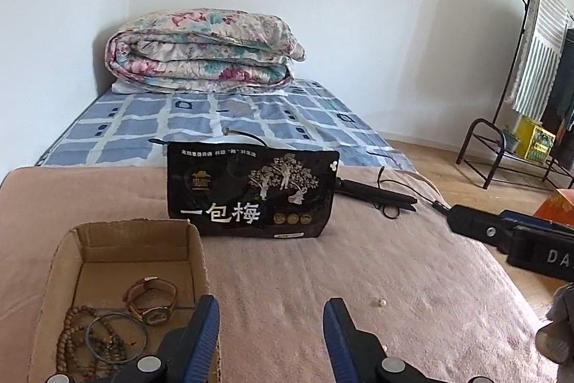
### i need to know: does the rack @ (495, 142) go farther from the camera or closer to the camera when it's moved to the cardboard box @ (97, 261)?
Closer.

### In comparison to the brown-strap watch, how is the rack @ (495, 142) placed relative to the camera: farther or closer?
Farther.

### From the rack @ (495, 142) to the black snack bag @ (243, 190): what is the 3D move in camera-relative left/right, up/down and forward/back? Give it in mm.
Left 1568 millimetres, then down 512 millimetres, then back 1242 millimetres.

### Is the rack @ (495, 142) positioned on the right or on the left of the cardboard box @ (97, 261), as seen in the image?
Right.

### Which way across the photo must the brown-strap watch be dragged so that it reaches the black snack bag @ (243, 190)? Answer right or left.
Right.

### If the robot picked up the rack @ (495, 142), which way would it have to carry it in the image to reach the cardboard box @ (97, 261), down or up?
Down.

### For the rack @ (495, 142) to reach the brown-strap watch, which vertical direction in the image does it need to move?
Down.

